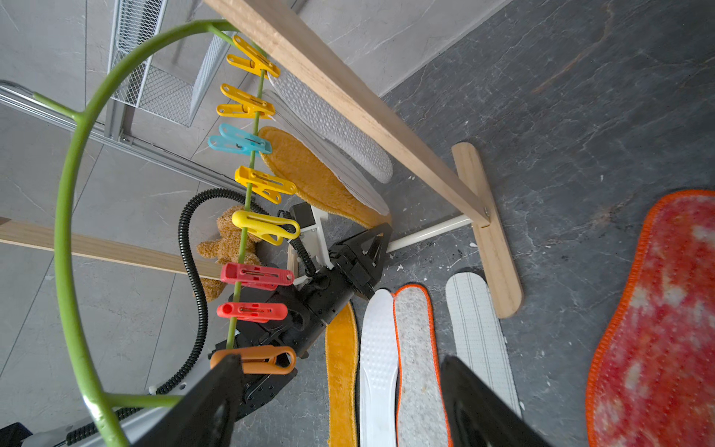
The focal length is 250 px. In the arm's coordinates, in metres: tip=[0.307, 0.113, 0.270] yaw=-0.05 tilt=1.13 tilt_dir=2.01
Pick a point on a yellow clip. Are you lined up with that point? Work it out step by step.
Yellow clip: pixel (261, 224)
Going straight down, the gripper lands at: (521, 364)
Offset right in the picture: about -0.113 m
Offset up in the picture: about 0.098 m
Picture right, in the arm's axes = (cos(yaw), sin(yaw)) = (cos(-0.05), sin(-0.05)) = (0.999, -0.050)
Picture up, in the arm's axes = (-sin(yaw), cos(yaw)) = (0.050, 0.999)
Move = offset right * picture right + offset up * picture up = -0.113 * (0.999, -0.050) + 0.098 * (0.050, 0.999) = (-0.108, 0.104) m
New position = tip + move = (0.307, 0.113) + (-0.108, 0.104) = (0.199, 0.217) m
Length of the move = sqrt((-0.108)^2 + 0.104^2) = 0.150 m
Lined up (within 0.02 m)? 0.150 >= 0.02, so no
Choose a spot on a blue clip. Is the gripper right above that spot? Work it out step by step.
Blue clip: pixel (237, 142)
Going straight down, the gripper lands at: (521, 364)
Offset right in the picture: about -0.114 m
Offset up in the picture: about 0.162 m
Picture right, in the arm's axes = (cos(yaw), sin(yaw)) = (cos(-0.05), sin(-0.05)) = (0.999, -0.050)
Picture up, in the arm's axes = (-sin(yaw), cos(yaw)) = (0.050, 0.999)
Move = offset right * picture right + offset up * picture up = -0.114 * (0.999, -0.050) + 0.162 * (0.050, 0.999) = (-0.106, 0.168) m
New position = tip + move = (0.307, 0.113) + (-0.106, 0.168) = (0.201, 0.281) m
Length of the move = sqrt((-0.106)^2 + 0.168^2) = 0.199 m
Lined up (within 0.02 m)? 0.199 >= 0.02, so no
